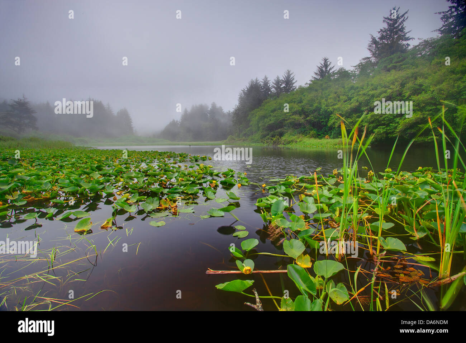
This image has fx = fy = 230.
[request] What depth does the camera see the fallen branch at pixel (240, 272) at? Roughly is fine. Tell me briefly.
[reply] The camera is 1.5 m from the fallen branch at pixel (240, 272).
[request] Please determine how far apart the fallen branch at pixel (240, 272) and the leaf at pixel (235, 285) are. Roughly is fine. Tell me briefly.
[reply] Close to 0.1 m.
